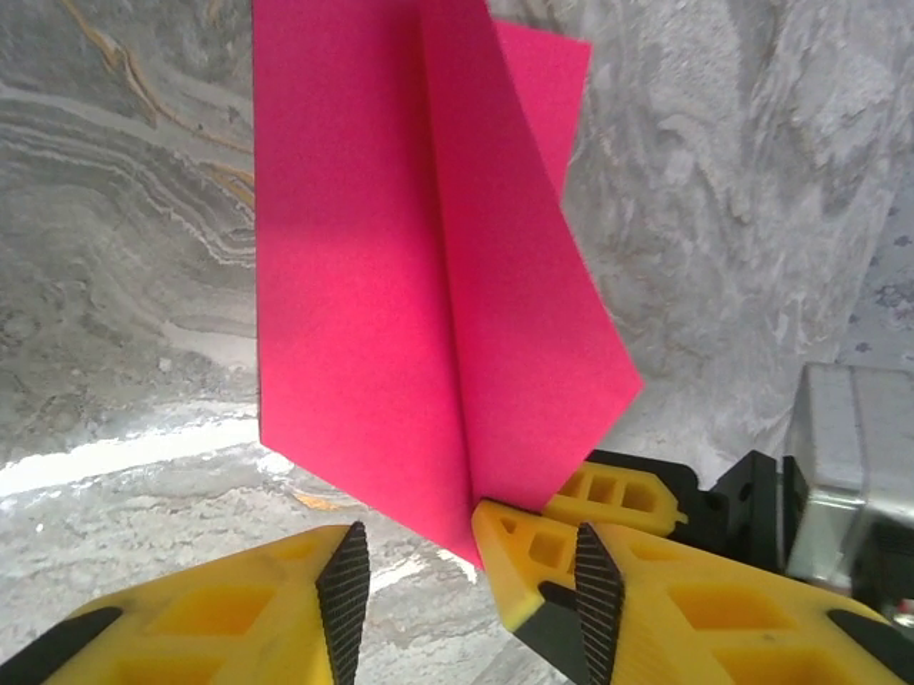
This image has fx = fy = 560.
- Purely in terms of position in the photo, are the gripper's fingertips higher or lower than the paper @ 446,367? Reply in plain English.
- In the photo, the gripper's fingertips appear lower than the paper @ 446,367.
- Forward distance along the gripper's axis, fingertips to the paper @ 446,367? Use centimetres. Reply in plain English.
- Ignoring sideways offset, the paper @ 446,367 is ahead of the fingertips along the tool axis by 7.4 centimetres.
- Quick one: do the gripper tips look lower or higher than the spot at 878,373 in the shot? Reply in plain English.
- In the shot, the gripper tips appear lower than the spot at 878,373.
